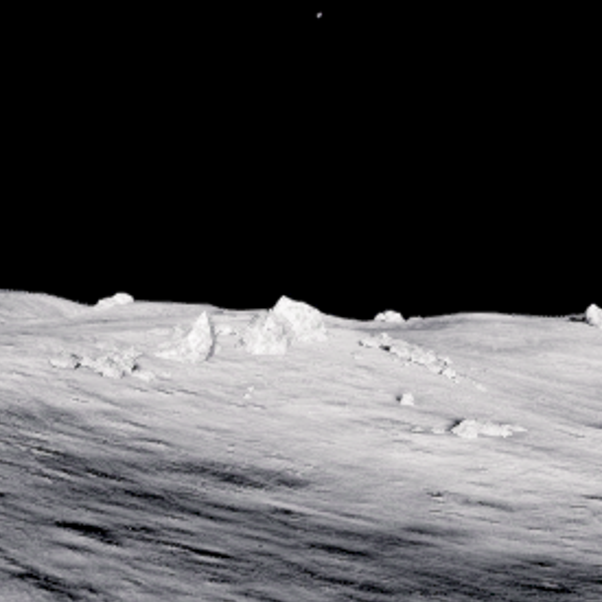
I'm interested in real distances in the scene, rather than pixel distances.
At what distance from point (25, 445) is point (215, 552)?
27.3ft

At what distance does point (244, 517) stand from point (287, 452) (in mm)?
8852

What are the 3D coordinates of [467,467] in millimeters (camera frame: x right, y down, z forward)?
(5797, 5629, 26895)

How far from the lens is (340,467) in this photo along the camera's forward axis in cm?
2440

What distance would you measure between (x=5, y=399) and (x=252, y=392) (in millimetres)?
11772

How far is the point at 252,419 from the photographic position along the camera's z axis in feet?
95.0

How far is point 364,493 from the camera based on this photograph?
2185cm

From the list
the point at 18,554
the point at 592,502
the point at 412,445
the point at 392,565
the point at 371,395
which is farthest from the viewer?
the point at 371,395

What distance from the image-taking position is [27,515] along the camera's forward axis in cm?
1291

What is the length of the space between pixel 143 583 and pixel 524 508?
14877 millimetres

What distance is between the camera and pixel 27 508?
43.8 ft

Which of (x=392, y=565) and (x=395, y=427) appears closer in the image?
(x=392, y=565)

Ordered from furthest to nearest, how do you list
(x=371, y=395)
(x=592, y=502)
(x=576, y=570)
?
1. (x=371, y=395)
2. (x=592, y=502)
3. (x=576, y=570)

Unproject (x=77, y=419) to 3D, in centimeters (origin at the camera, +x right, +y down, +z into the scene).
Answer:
(-753, 380, 2415)

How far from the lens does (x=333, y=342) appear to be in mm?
41752

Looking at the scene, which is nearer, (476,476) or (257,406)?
(476,476)

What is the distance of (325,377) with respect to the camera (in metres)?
36.3

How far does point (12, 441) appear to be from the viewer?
1923cm

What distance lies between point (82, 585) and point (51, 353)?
24.4 meters

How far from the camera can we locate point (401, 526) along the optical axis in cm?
1874

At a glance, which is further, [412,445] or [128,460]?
[412,445]

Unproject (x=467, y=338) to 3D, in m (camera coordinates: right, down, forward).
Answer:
(14.61, 2.82, 65.24)

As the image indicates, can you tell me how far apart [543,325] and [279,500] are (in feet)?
220
